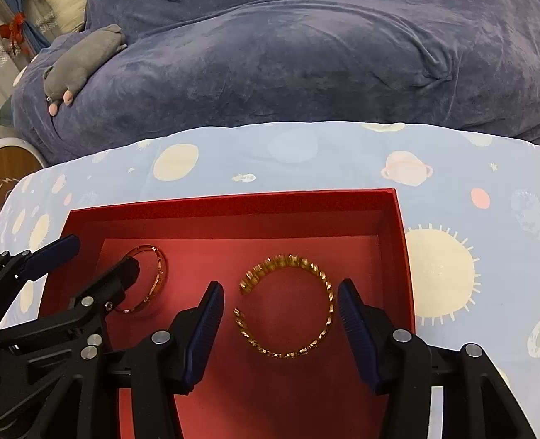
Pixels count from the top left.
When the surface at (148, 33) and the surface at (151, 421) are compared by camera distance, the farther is the surface at (148, 33).
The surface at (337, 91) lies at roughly 0.56 m from the camera.
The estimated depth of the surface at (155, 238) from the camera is 0.19 m.
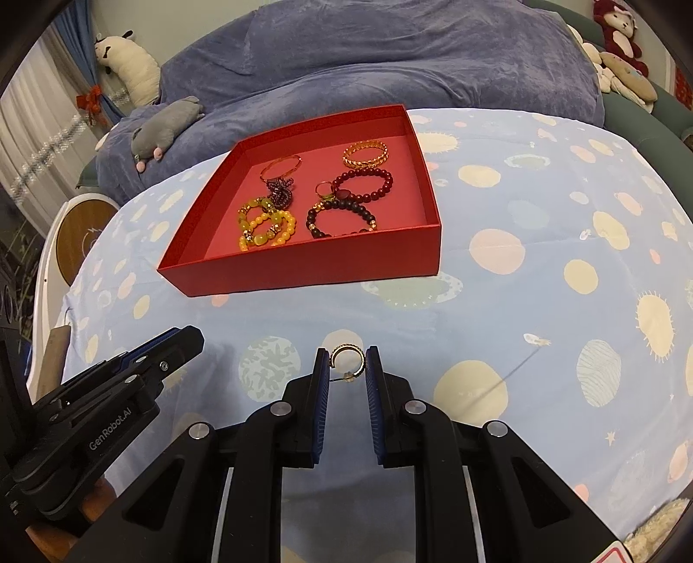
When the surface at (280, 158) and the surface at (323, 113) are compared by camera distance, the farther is the surface at (323, 113).
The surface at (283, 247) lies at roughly 0.17 m from the camera.
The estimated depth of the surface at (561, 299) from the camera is 0.15 m.
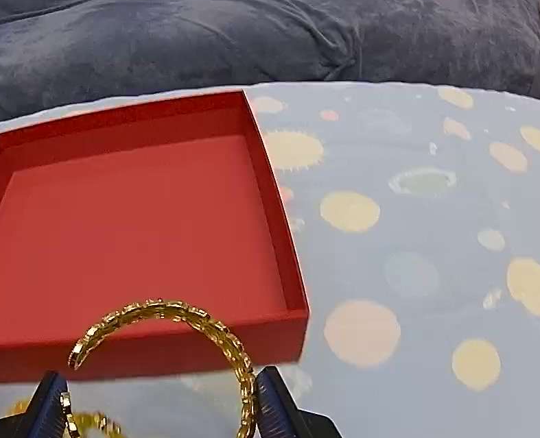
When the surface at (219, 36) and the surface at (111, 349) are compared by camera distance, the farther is the surface at (219, 36).
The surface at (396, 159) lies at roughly 0.38 m from the camera.
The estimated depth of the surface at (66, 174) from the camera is 0.37 m.
